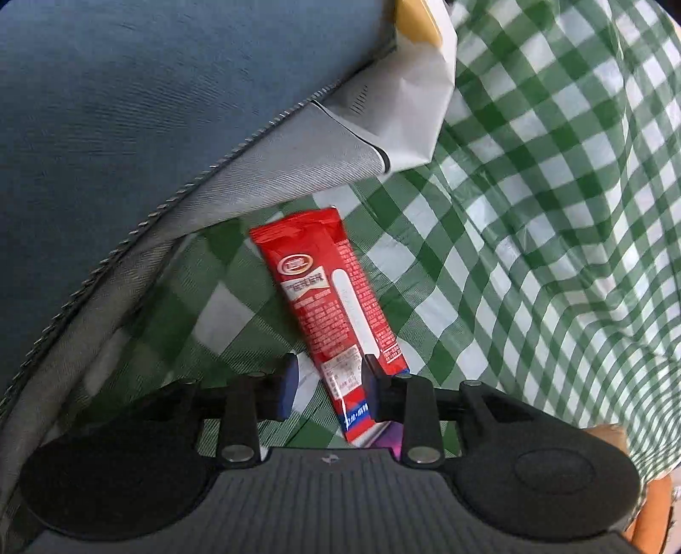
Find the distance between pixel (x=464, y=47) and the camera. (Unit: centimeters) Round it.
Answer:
21 cm
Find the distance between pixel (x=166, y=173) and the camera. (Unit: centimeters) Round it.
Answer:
10 cm
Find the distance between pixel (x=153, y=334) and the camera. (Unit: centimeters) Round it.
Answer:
11 cm
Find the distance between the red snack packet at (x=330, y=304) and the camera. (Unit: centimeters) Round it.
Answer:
18 cm
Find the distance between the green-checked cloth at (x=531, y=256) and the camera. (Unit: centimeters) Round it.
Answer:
34 cm
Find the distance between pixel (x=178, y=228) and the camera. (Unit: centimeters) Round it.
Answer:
14 cm
